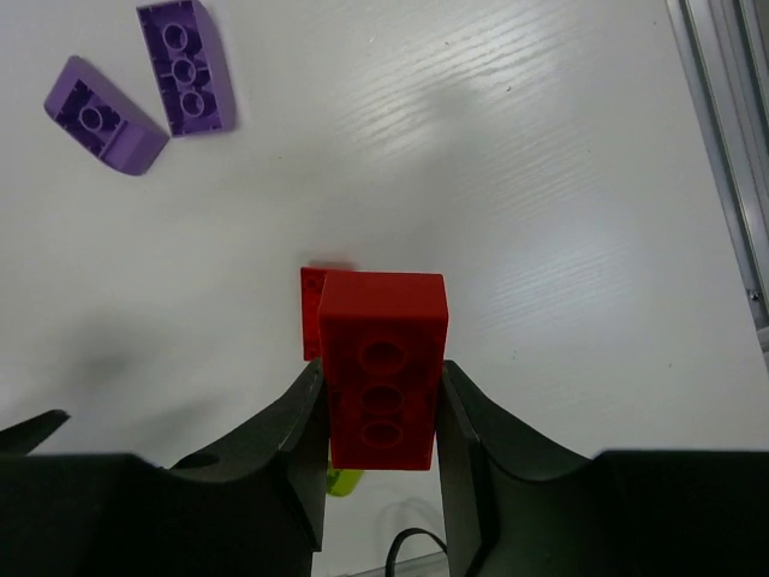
The glossy red rectangular brick seen at (382, 321) is approximately 3.1 centimetres in width.
